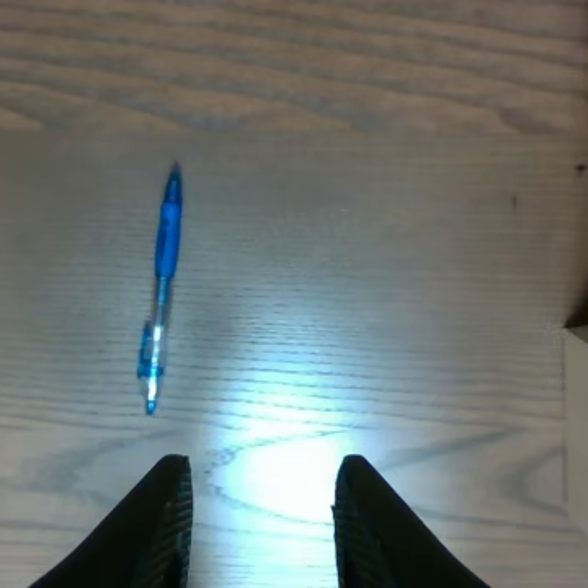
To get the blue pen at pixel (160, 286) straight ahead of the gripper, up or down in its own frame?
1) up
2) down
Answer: 2
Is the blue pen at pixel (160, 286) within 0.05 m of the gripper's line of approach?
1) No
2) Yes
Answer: 1
